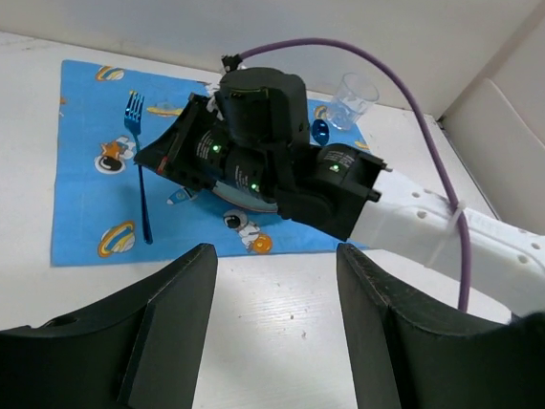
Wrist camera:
Which sits closer to the camera, the spot at pixel x=113, y=31 or the spot at pixel x=534, y=41, in this frame? Answer: the spot at pixel x=113, y=31
Let me know the depth of the spot at pixel x=63, y=199. Answer: 0.459 metres
Looking from the camera, how much further away is the spot at pixel x=272, y=289 than the spot at pixel x=437, y=210? Answer: 0.190 metres
Which is the far one, the spot at pixel x=54, y=51 or the spot at pixel x=539, y=46? Answer: the spot at pixel x=539, y=46
